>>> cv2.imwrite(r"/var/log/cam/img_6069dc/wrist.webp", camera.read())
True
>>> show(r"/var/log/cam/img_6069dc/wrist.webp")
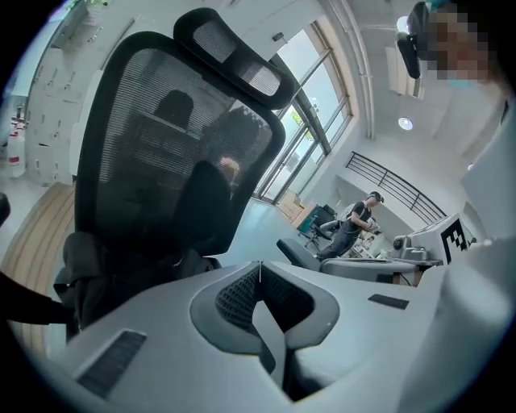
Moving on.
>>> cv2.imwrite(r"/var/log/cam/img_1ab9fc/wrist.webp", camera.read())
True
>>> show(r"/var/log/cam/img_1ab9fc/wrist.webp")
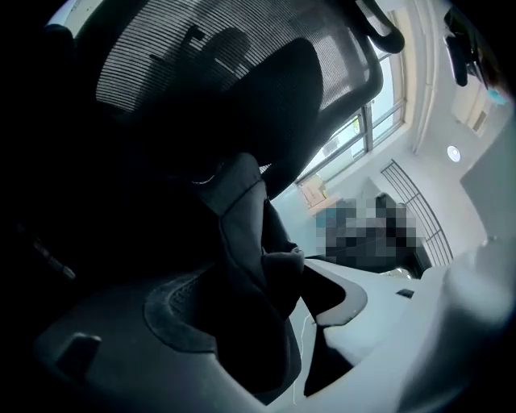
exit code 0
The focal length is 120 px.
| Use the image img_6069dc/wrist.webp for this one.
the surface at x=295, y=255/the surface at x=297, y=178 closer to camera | surface at x=295, y=255 |
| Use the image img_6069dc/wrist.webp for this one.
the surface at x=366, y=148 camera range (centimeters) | 386 |
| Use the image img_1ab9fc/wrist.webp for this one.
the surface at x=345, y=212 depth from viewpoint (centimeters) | 253 |
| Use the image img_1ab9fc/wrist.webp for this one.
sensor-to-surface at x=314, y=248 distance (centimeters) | 203 |
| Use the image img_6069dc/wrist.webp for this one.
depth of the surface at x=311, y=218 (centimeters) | 306 |
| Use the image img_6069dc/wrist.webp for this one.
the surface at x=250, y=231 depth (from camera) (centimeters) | 181 |
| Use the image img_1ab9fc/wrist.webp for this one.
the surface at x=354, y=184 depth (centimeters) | 380 |
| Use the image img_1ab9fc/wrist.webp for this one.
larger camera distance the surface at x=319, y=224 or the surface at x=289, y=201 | surface at x=319, y=224 |
